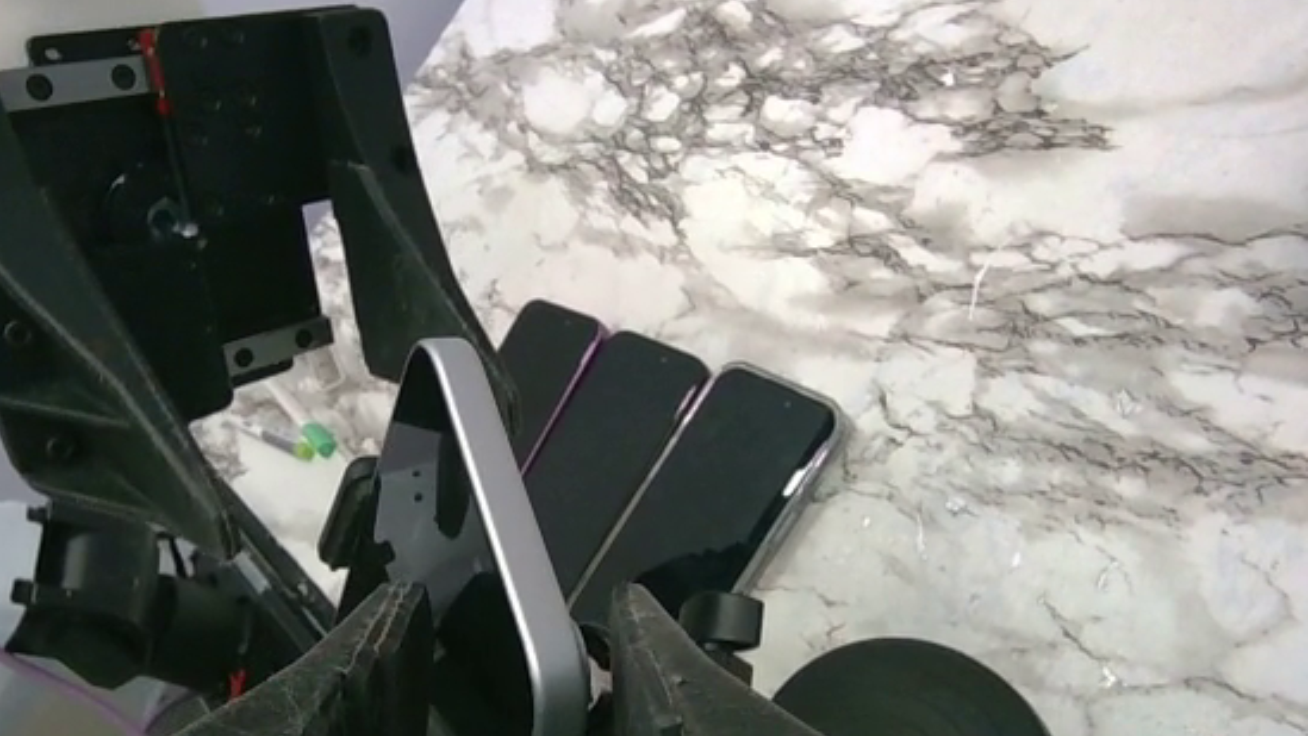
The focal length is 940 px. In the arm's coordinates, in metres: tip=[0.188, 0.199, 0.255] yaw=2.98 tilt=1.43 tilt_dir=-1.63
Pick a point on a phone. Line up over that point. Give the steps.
Phone: at (718, 506)
Going straight down, the gripper lands at: (516, 605)
Error right in the picture: about -0.066 m (measured parallel to the ground, though from here the point appears right of the landing spot)
Error up in the picture: about 0.140 m
Picture right, in the arm's axes = (cos(yaw), sin(yaw)) = (cos(2.98), sin(2.98)) = (-0.987, 0.161)
Picture up, in the arm's axes = (-sin(yaw), cos(yaw)) = (-0.161, -0.987)
Move = error right * picture right + error up * picture up = -0.066 * (-0.987, 0.161) + 0.140 * (-0.161, -0.987) = (0.043, -0.149) m
Target = tip + move = (0.188, 0.199) + (0.043, -0.149) = (0.231, 0.050) m
Distance to move = sqrt(0.043^2 + (-0.149)^2) = 0.155 m
Lined up before the move (within 0.02 m)? 0.155 >= 0.02, so no
